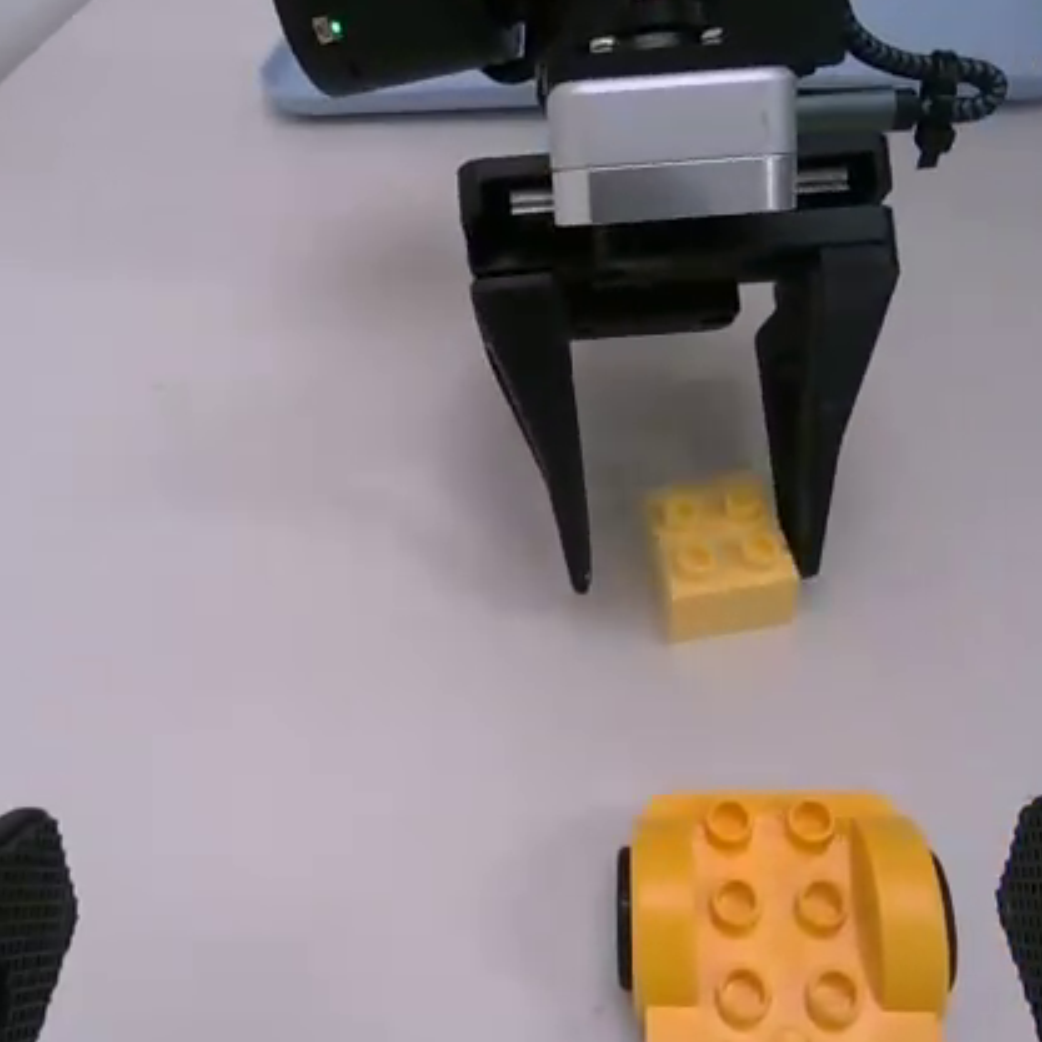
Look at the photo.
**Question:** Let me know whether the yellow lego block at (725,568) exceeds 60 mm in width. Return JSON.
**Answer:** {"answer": false}

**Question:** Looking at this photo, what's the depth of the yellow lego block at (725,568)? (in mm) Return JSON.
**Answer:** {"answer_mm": 240}

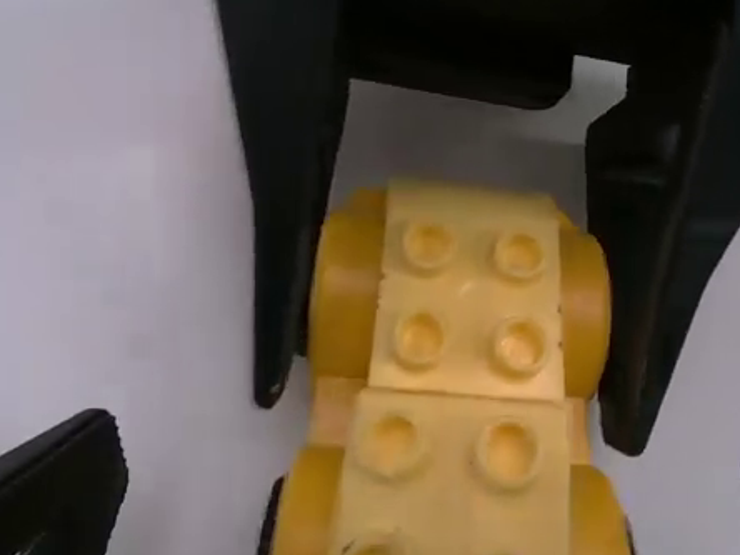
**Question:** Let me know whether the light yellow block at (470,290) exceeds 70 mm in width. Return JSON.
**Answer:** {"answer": false}

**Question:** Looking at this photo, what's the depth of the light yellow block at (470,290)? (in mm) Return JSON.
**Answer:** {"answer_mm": 112}

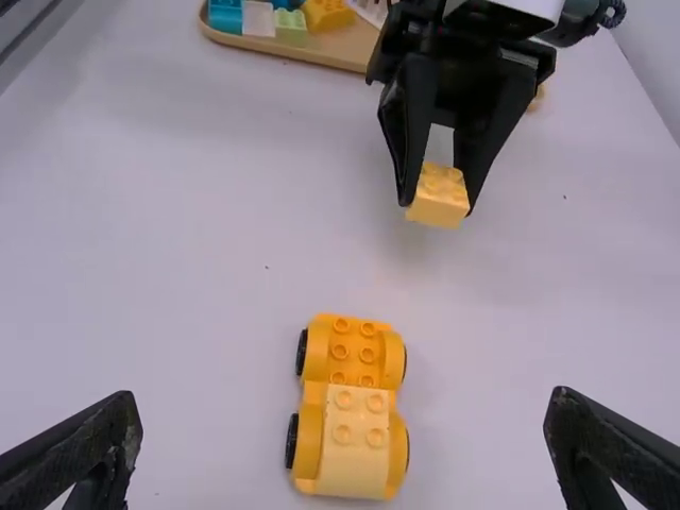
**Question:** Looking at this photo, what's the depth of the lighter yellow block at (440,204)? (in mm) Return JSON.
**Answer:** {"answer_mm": 232}

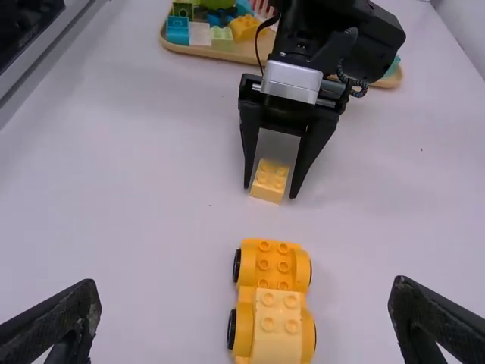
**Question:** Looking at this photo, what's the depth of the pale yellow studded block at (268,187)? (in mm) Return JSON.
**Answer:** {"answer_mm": 285}

